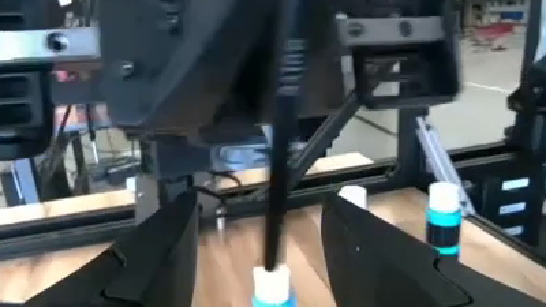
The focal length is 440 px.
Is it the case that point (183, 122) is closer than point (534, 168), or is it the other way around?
point (183, 122)

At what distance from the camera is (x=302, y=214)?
64.6 centimetres

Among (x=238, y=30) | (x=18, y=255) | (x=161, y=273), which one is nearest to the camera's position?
(x=161, y=273)

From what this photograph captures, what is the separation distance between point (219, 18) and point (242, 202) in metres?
0.55

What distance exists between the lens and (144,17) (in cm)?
12.3

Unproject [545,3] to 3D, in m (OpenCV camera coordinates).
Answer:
(1.346, -0.750, 2.333)

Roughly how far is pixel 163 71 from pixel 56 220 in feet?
1.93

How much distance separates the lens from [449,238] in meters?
0.47

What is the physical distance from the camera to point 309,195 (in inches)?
26.27

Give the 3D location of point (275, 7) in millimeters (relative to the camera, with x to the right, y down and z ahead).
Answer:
(0, -31, 92)

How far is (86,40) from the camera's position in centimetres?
13.0

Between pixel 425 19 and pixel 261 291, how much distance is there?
23.8 centimetres

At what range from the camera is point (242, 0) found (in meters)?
0.09

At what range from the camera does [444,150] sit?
0.66 meters

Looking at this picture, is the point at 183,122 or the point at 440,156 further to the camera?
the point at 440,156

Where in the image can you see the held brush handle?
(285, 89)

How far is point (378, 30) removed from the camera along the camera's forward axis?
16.3cm

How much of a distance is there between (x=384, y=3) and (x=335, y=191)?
0.52 meters
